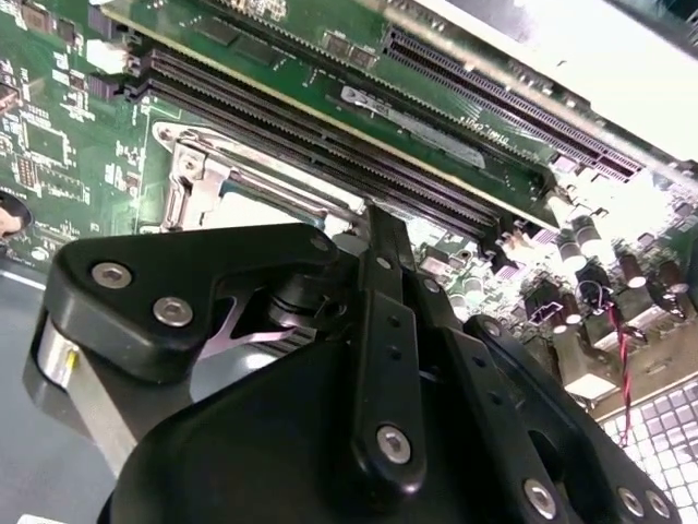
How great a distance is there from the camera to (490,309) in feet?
0.661

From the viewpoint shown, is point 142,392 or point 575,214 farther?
point 575,214

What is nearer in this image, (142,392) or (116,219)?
(142,392)

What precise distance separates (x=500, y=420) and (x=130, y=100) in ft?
0.456

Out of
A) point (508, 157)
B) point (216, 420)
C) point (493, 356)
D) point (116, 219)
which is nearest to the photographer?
point (216, 420)

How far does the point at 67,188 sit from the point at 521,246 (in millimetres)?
188

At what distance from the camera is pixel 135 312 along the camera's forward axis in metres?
0.070

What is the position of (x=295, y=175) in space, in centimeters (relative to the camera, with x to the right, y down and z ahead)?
(-2.0, -3.2, 16.4)

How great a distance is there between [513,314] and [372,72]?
0.128 m

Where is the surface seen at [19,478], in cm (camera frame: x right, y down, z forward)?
(-13.7, 9.2, 17.9)

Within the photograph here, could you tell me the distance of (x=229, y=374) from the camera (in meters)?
0.249

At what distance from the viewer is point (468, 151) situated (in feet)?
0.436

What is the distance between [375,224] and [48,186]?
149mm

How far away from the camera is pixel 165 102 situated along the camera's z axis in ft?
0.500

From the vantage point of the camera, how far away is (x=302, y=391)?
0.248ft

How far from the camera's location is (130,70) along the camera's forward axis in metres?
0.130

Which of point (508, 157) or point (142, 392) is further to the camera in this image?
point (508, 157)

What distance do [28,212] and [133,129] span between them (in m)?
0.084

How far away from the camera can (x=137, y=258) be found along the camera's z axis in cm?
8.0

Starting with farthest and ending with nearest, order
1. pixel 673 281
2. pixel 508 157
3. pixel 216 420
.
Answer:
pixel 673 281, pixel 508 157, pixel 216 420

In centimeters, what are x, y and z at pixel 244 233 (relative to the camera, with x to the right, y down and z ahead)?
(-2.4, -0.6, 10.3)

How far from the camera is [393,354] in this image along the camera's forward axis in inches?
3.34

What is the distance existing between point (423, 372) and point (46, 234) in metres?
0.203
